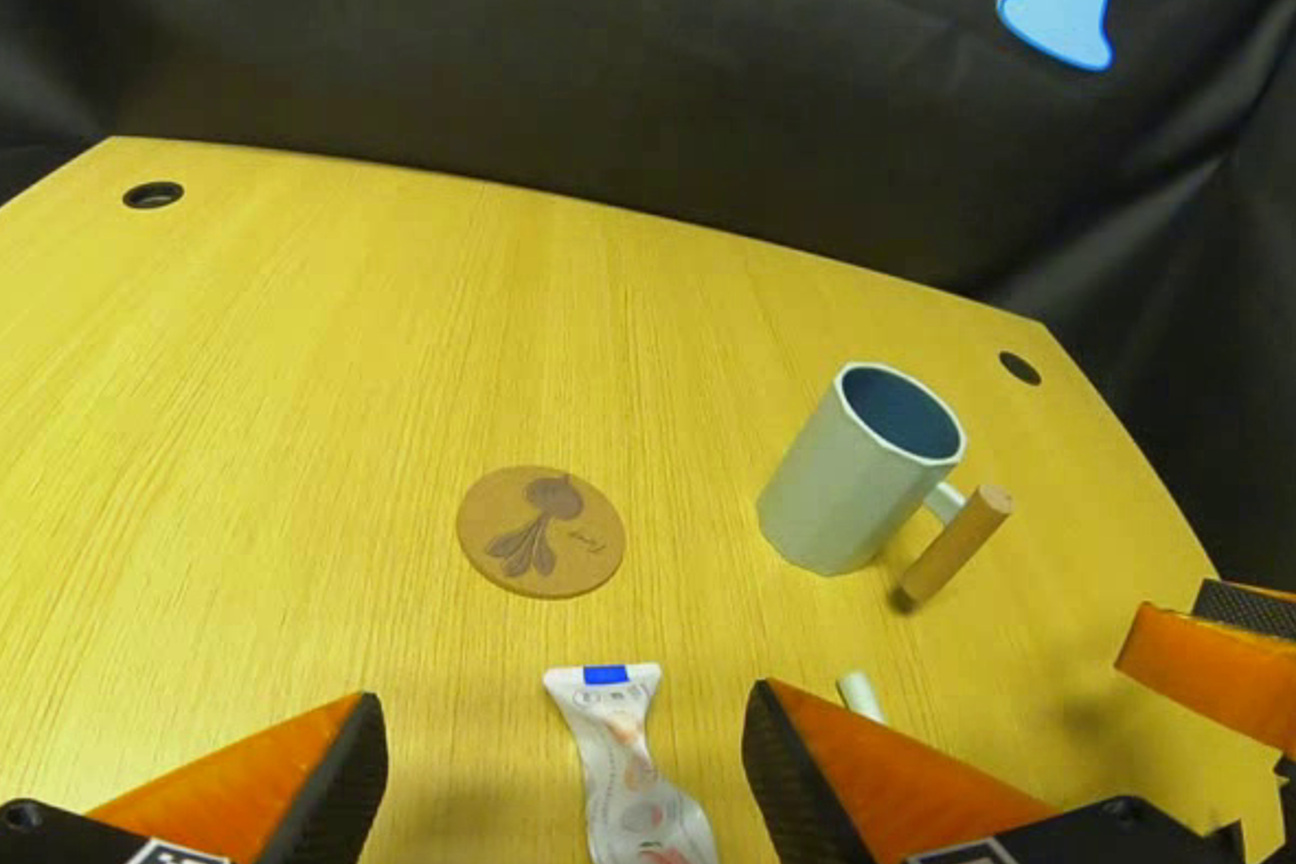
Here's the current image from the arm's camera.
Q1. To set a cup at the far right of the pair in the image, next to which object should it go, the toothpaste near (654, 849) or the cup near (880, 444)?
A1. the cup

Q2. Viewing this photo on a small screen that starts at the top and scrolls down, which of the cup near (880, 444) or the toothpaste near (654, 849) comes into view last?
A2. the toothpaste

Q3. If the picture were reflected across its vertical centre line, is the toothpaste near (654, 849) then to the right or left of the cup near (880, 444)?
A3. right

